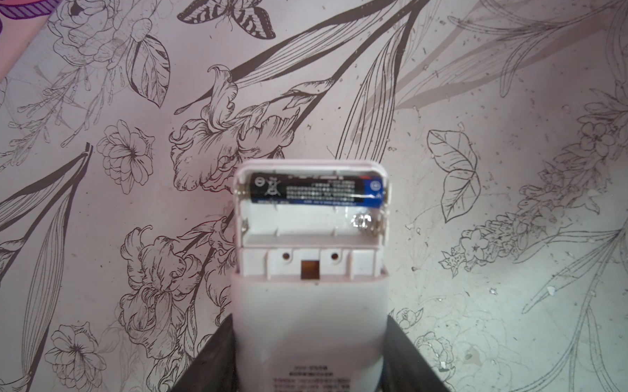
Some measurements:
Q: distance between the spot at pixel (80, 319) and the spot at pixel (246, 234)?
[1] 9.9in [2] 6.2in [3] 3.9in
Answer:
1
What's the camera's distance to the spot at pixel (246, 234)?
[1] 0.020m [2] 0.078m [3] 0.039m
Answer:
2
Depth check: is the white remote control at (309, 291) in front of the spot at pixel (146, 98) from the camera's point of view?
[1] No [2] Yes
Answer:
2
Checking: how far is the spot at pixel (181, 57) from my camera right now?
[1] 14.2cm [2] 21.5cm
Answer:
2
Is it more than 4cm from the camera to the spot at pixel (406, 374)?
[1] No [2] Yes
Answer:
2
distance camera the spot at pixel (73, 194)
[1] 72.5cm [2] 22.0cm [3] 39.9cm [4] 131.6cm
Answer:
2
